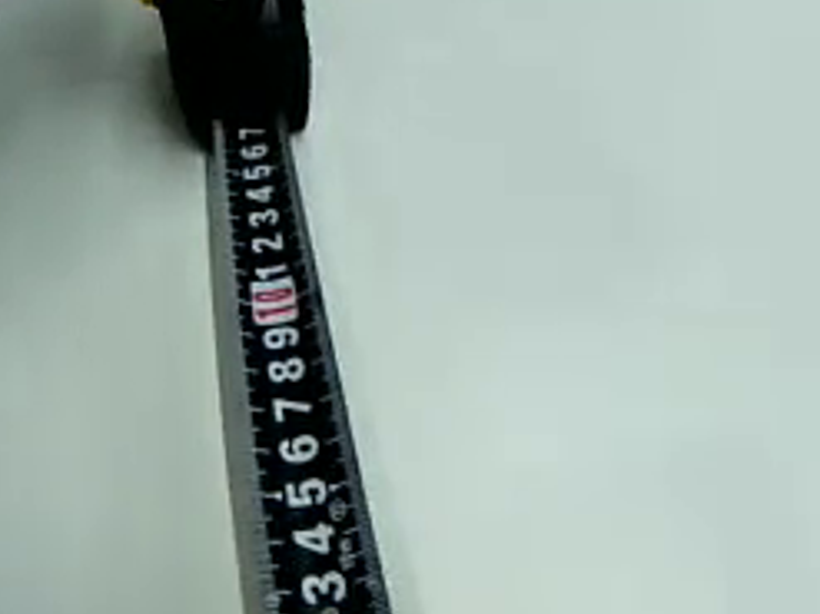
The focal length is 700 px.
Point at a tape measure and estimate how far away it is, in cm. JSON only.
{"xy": [313, 559], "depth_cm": 12.7}
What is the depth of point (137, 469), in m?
0.15
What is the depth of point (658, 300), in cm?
17.9
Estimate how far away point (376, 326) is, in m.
0.18
